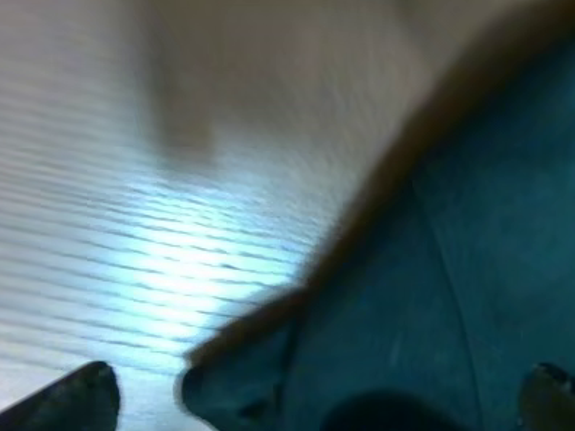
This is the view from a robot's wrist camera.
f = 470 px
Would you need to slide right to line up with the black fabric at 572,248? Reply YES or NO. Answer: YES.
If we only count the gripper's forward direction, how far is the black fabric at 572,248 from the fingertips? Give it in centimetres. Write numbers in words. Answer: Nine centimetres.
